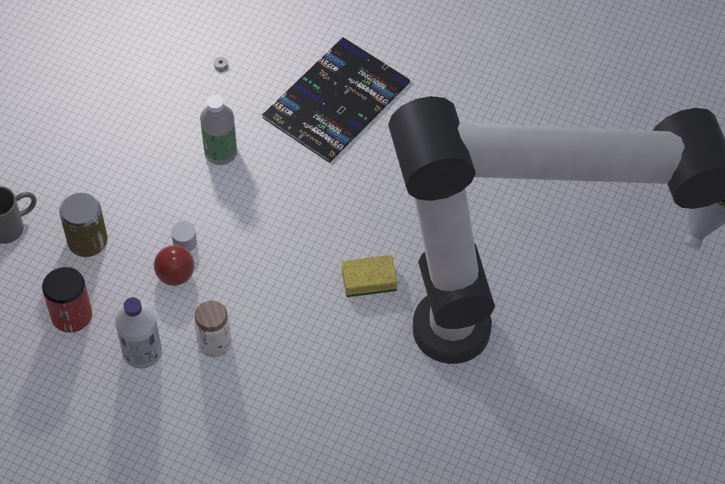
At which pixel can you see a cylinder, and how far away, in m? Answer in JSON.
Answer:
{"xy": [184, 235], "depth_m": 3.033}

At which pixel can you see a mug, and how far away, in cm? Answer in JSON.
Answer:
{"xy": [13, 214], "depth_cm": 301.2}

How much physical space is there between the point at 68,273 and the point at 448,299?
67.0cm

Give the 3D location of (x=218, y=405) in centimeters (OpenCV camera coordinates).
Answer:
(-25.0, 28.4, 289.2)

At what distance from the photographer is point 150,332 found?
2.846 metres

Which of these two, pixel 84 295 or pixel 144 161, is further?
pixel 144 161

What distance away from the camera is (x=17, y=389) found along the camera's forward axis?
2.906 metres

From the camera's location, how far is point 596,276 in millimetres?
3038

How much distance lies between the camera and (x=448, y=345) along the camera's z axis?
291.9 centimetres

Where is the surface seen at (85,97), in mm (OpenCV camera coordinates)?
(-539, -282, 3247)

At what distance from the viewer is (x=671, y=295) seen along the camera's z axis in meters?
3.018

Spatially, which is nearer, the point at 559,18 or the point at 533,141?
the point at 533,141

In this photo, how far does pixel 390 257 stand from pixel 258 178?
1.033 feet

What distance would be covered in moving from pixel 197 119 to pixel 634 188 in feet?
2.776

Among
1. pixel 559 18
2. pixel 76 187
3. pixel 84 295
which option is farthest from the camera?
pixel 559 18

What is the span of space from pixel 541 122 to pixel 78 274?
3.095 feet

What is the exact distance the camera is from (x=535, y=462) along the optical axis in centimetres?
283.9

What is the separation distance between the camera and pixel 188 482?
2815mm

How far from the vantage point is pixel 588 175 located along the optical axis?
8.216 ft
